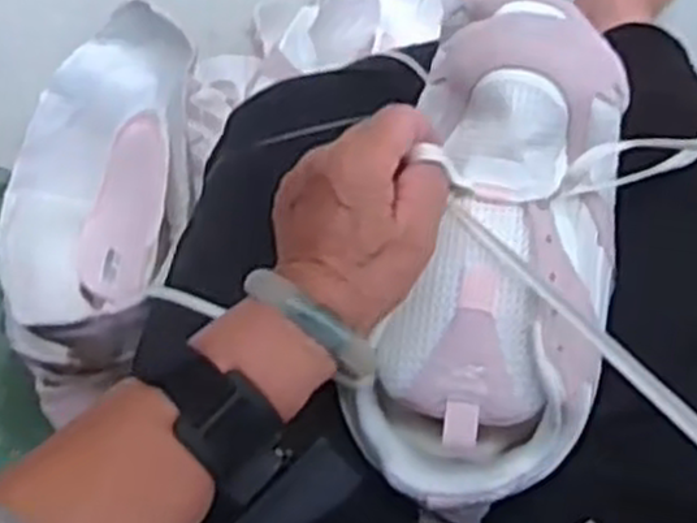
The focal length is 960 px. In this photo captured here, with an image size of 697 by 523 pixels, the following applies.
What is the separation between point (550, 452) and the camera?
45.9 centimetres

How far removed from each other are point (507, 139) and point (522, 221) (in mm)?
40

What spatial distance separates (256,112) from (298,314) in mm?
186

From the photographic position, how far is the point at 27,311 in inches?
23.78

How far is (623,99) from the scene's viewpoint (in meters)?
0.477

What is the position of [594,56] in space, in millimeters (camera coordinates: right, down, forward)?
(124, -103, 478)

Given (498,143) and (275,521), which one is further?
(498,143)

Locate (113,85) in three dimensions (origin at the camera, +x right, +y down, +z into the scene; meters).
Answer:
(-0.155, -0.117, 0.654)

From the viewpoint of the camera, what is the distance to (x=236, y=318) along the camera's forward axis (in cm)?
40.4

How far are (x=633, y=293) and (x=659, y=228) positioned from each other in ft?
0.119

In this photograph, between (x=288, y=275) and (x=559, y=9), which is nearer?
(x=288, y=275)

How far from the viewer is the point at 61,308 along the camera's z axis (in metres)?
0.628

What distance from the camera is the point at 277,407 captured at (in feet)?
1.279

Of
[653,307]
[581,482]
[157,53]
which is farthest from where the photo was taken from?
[157,53]

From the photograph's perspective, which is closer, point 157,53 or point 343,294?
point 343,294

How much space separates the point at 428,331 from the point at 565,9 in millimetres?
194

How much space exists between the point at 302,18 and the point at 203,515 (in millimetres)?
462

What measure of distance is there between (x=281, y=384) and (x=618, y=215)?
210 millimetres

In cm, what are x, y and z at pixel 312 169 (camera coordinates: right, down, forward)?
(-1.5, -3.9, 41.2)

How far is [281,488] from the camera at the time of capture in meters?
0.400

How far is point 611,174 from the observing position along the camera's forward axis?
0.486m

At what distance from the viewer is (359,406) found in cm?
46.9

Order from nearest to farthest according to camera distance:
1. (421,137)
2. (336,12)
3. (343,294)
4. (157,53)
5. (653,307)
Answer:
(343,294) < (421,137) < (653,307) < (157,53) < (336,12)
